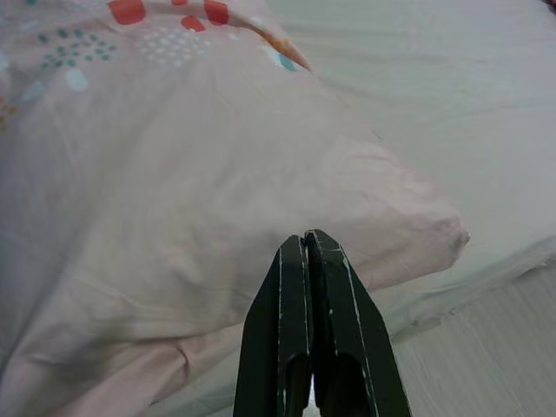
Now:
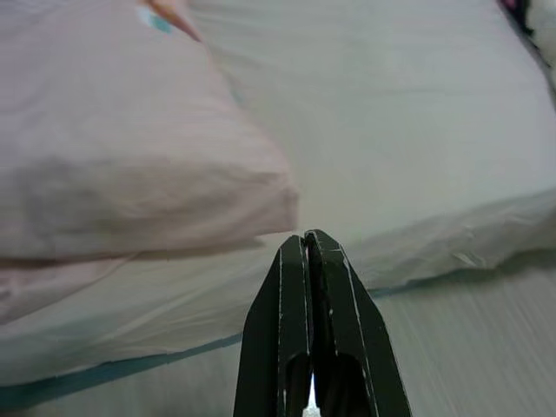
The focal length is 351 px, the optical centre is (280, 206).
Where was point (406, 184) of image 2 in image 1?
[519, 200]
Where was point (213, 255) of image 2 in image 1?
hidden
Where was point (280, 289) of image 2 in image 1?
on the gripper
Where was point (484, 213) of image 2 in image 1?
out of view
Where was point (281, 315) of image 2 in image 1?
on the gripper
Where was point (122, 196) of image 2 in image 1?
hidden
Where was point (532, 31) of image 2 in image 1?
out of view
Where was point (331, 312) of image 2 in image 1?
on the gripper
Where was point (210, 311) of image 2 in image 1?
hidden
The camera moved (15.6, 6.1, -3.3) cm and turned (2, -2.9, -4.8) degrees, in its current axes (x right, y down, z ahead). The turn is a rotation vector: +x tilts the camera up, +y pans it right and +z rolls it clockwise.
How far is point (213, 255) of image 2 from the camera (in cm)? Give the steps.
In image 1: hidden, so can't triangulate
Estimated depth ≈ 35.5 cm
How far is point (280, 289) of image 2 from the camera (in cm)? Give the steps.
In image 1: it moves with the camera, so can't triangulate
Estimated depth ≈ 7.7 cm
